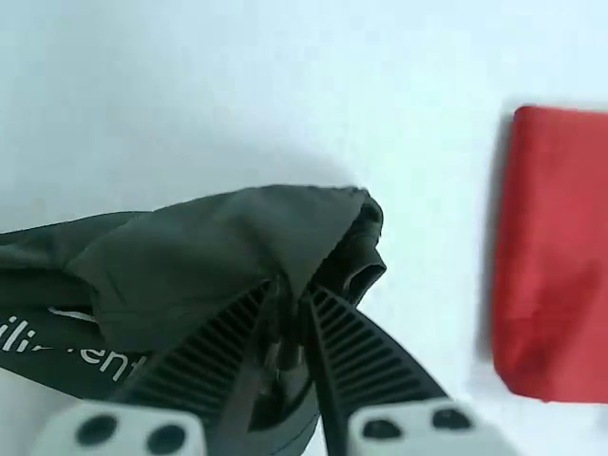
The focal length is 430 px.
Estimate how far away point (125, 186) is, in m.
0.23
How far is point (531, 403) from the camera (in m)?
0.23
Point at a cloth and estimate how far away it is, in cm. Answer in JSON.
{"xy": [549, 294], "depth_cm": 20.7}
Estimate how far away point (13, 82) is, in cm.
22.4
